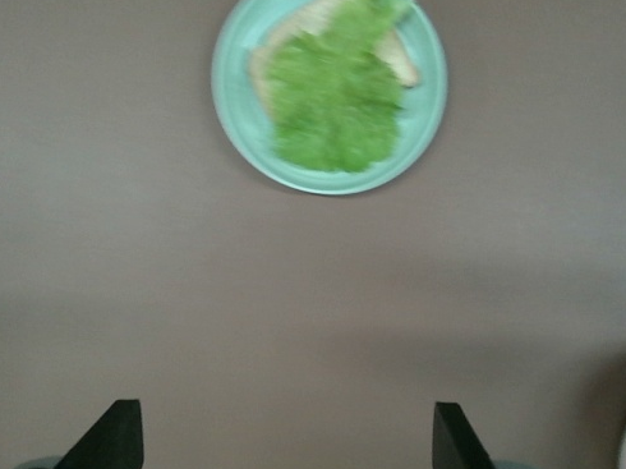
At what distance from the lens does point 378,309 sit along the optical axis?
18.02 inches

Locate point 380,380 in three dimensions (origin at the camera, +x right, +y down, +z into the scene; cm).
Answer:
(6.3, 13.6, 45.9)

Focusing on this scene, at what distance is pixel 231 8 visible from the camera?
446 millimetres

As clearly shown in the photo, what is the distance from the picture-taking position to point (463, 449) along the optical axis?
0.12m

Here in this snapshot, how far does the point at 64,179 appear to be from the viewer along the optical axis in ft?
1.47

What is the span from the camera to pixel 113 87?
44.5 cm

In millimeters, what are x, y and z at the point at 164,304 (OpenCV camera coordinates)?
(-136, 64, 452)

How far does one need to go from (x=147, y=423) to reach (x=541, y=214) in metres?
0.41

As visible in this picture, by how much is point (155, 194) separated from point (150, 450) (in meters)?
0.24

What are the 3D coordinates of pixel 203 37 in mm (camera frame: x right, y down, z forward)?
(-98, -176, 446)

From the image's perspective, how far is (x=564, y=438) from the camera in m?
0.47

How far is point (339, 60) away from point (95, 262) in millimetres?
280

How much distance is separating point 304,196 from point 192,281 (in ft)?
0.42

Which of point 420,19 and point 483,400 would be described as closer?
point 420,19

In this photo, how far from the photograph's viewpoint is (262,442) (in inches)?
18.00

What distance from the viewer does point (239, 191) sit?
45.1 centimetres

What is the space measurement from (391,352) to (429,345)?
3.7 cm

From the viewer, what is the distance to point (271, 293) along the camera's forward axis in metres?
0.46

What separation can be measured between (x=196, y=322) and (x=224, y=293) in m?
0.04
